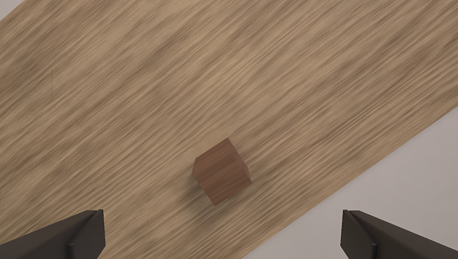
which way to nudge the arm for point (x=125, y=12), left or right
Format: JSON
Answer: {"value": "left"}
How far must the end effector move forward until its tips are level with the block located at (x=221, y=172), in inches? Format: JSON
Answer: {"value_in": 4.0}
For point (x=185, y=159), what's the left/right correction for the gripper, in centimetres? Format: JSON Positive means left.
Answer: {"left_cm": 3.2}
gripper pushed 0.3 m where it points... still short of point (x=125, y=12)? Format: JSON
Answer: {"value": false}
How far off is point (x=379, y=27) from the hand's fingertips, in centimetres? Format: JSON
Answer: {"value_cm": 20.7}
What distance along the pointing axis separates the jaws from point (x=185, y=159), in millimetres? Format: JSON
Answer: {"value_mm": 139}
